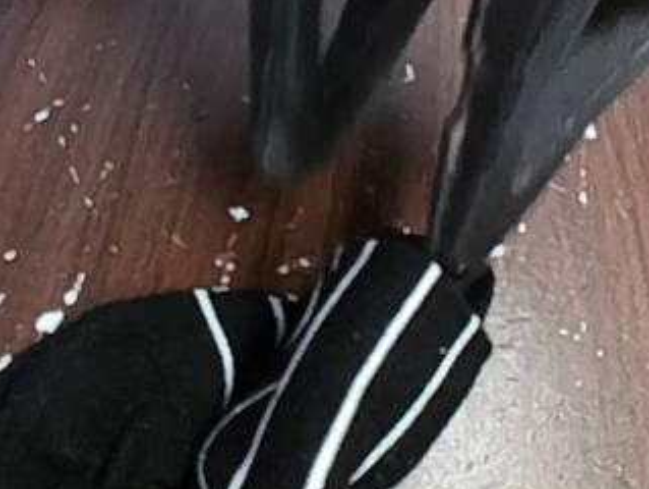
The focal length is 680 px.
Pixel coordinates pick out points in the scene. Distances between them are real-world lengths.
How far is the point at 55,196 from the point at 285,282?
50mm

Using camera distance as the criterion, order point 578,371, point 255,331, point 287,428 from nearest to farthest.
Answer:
point 287,428 → point 255,331 → point 578,371

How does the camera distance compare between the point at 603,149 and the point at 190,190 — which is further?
the point at 603,149

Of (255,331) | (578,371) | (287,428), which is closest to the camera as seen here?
(287,428)

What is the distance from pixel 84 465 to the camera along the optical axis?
96 mm

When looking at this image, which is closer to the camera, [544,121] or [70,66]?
[544,121]

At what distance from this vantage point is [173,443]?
0.10 m

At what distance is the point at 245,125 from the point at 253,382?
0.07 m

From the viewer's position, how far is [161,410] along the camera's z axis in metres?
0.10

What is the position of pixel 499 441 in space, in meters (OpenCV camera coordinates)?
(0.034, 0.039, 0.128)

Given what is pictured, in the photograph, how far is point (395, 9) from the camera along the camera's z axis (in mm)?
137

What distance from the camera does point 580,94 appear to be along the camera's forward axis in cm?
10.5

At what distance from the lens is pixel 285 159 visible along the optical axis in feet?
0.41

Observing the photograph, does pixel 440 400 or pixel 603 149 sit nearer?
pixel 440 400

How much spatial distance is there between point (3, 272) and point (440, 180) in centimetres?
8.3

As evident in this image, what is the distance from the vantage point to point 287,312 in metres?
0.12

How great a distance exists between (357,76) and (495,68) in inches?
2.05

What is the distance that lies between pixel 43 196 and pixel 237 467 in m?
0.07

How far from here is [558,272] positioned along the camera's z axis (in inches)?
5.94

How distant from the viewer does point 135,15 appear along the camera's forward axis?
0.16 m

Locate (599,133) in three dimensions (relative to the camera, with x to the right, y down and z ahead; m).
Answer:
(0.076, -0.029, 0.177)

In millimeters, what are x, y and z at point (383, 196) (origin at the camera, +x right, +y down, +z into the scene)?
(13, -10, 150)

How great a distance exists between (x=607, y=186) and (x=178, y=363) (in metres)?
0.12
